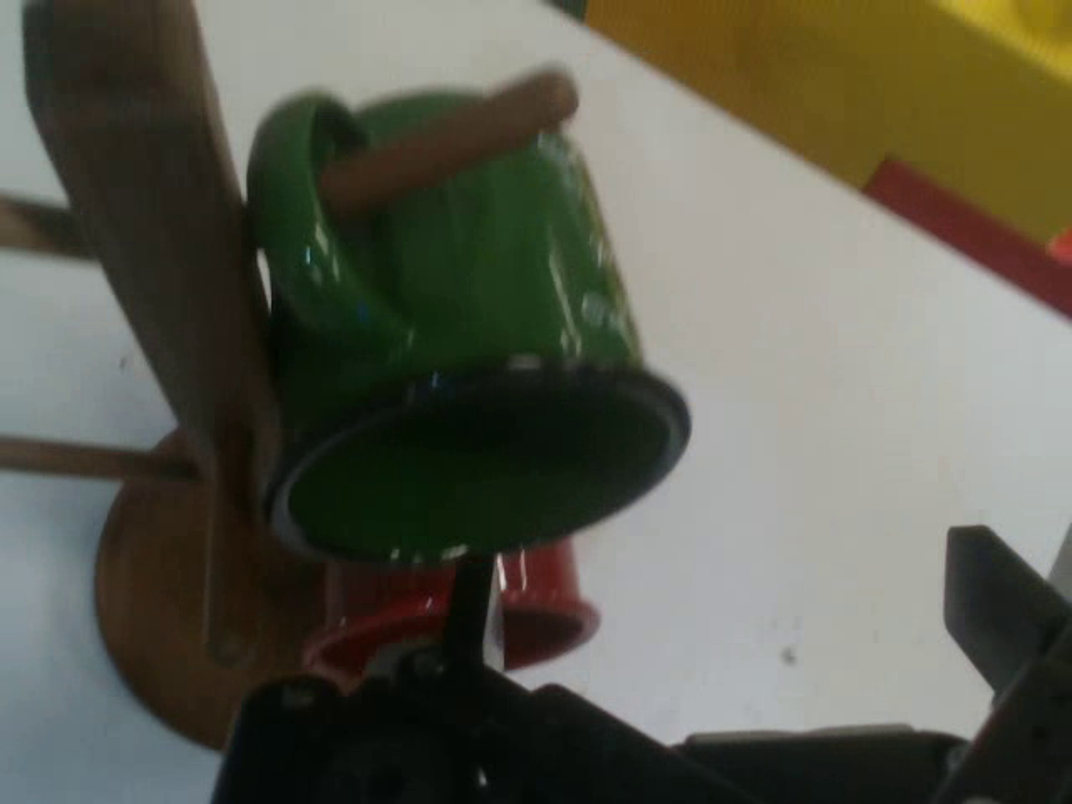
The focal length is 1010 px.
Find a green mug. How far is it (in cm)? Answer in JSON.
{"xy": [505, 372], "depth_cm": 18.2}
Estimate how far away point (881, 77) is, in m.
0.837
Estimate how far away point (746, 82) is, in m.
0.915
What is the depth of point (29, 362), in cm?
44.9
